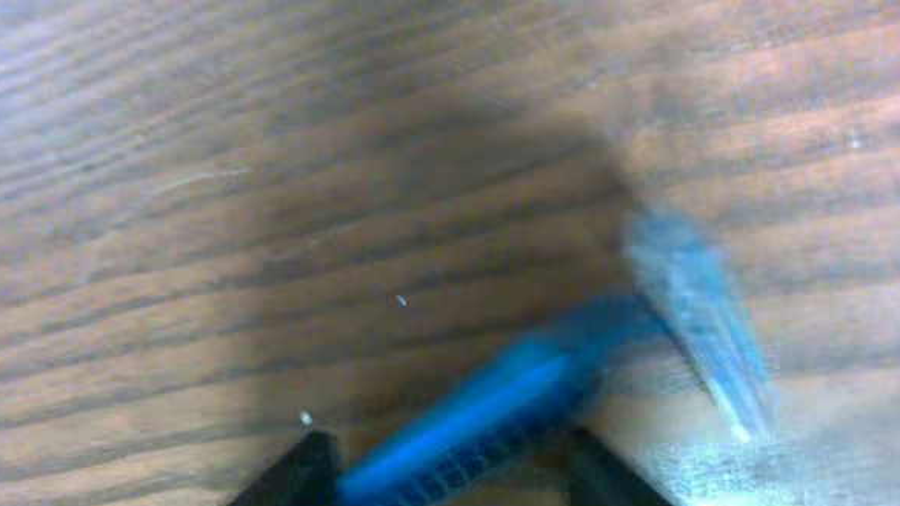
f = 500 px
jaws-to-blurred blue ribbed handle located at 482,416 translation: Right 0.008 metres, up 0.014 metres, back 0.005 metres.
